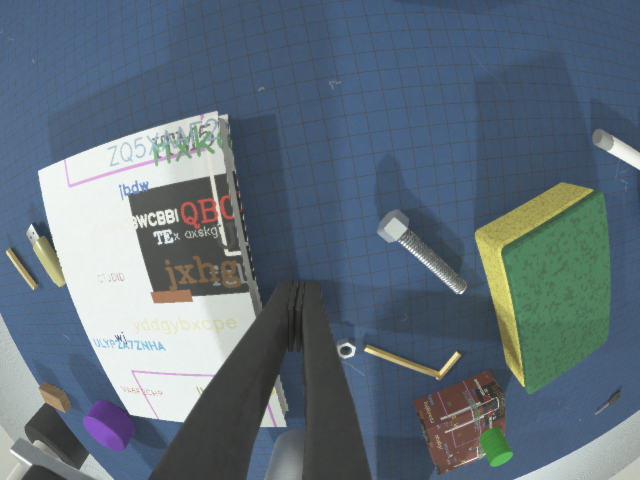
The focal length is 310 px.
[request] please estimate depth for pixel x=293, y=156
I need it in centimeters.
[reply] Roughly 13.5 cm.
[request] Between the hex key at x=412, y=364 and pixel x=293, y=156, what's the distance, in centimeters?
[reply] Best guess: 13.0 cm.
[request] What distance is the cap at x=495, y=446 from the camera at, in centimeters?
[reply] 13.7 cm, roughly.
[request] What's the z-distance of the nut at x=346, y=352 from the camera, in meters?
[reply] I'd say 0.162 m.
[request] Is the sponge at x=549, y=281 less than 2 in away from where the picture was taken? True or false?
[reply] False.
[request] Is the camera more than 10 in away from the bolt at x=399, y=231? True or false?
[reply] False.
